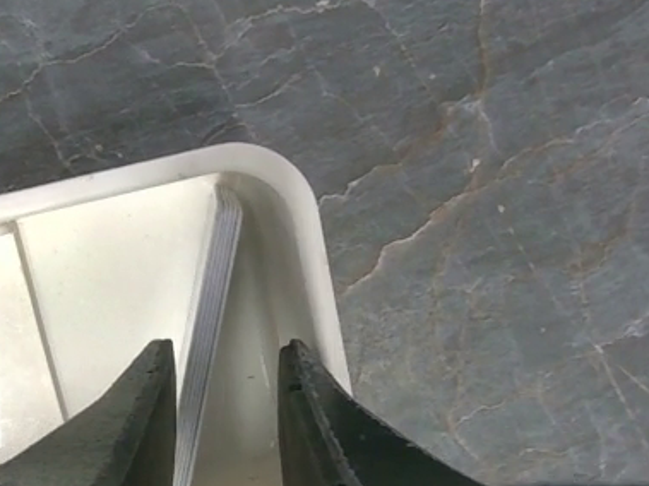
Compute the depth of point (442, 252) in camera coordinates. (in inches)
8.3 in
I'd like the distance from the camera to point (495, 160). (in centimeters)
21.0 cm
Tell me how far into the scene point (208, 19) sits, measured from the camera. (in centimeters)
19.0 cm
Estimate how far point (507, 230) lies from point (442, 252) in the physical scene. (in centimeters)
1.9 cm
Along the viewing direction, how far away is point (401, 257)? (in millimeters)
209 mm
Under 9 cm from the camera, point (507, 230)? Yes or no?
no
